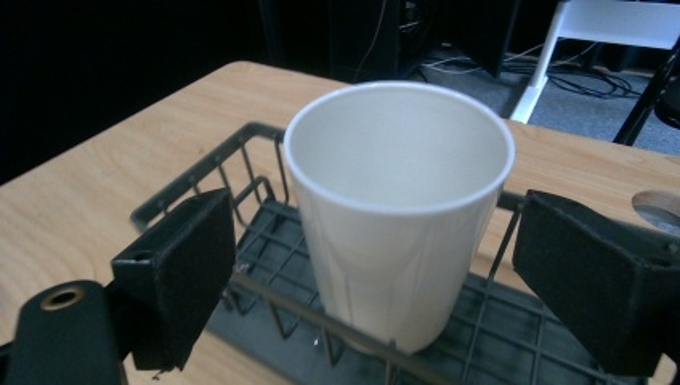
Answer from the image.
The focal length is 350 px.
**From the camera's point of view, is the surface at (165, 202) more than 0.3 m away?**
no

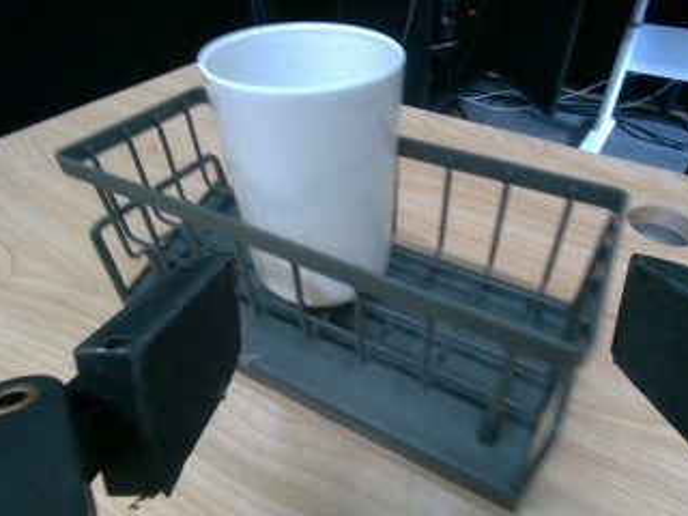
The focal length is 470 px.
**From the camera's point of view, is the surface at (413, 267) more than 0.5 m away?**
no

